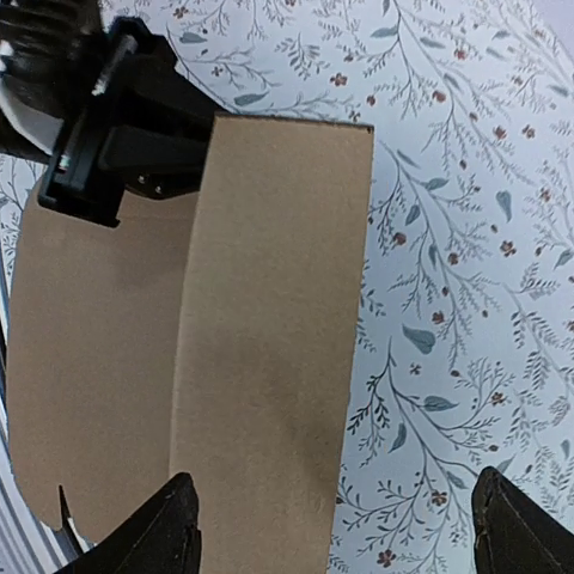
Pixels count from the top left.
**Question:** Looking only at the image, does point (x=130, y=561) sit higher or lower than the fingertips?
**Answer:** Point (x=130, y=561) is lower in the image.

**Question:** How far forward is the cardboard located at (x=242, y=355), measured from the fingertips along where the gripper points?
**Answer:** Still 2.2 in.

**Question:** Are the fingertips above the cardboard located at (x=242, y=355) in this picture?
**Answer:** No.

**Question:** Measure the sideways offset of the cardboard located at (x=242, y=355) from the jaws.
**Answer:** It comes to 1.3 in to the left.

